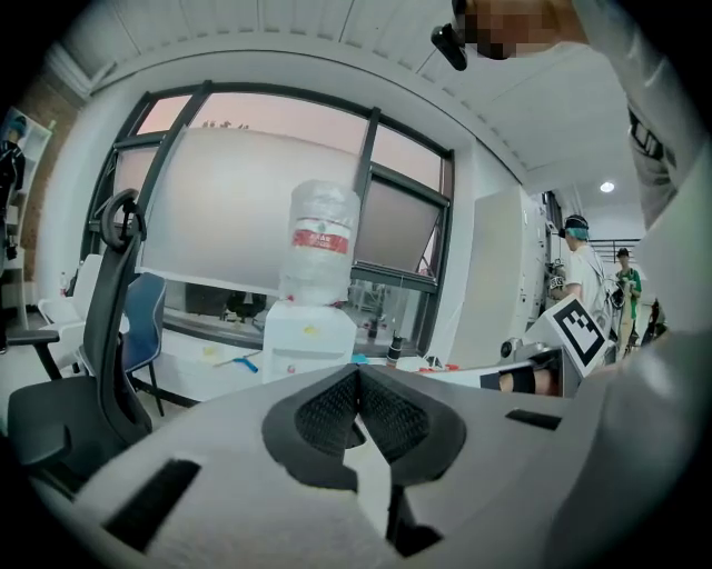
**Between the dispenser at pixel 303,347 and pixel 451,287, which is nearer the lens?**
The dispenser at pixel 303,347 is the nearer one.

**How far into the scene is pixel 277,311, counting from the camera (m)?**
Looks like 0.52 m.

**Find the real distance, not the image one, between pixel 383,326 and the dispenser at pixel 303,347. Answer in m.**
About 1.21 m.

